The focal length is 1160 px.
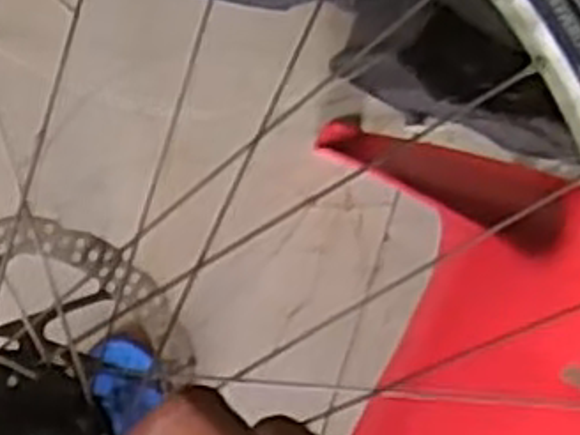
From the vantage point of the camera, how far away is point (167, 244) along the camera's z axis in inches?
46.12

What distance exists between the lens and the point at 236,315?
1.16 meters

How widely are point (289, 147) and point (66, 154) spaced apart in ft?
0.72

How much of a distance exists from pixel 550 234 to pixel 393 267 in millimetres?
426

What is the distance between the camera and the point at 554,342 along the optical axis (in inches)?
30.45

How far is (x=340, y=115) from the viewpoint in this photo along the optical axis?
116.1 cm

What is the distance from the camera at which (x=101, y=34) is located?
43.59 inches

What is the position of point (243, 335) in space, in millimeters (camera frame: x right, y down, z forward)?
(-47, 118, 1169)

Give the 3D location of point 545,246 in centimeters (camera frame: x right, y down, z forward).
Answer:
(16.1, 1.8, 76.6)

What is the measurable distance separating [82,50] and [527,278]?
523 mm

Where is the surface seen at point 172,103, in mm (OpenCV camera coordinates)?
(-114, -111, 1123)

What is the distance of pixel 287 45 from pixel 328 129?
0.308ft

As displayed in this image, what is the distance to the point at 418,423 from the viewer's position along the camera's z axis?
765 mm

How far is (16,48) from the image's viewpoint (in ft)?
3.37

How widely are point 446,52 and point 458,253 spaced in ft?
0.81

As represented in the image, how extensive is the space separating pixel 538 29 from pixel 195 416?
0.854ft

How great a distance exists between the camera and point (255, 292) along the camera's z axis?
1.16 meters

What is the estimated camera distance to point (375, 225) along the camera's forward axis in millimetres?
1179
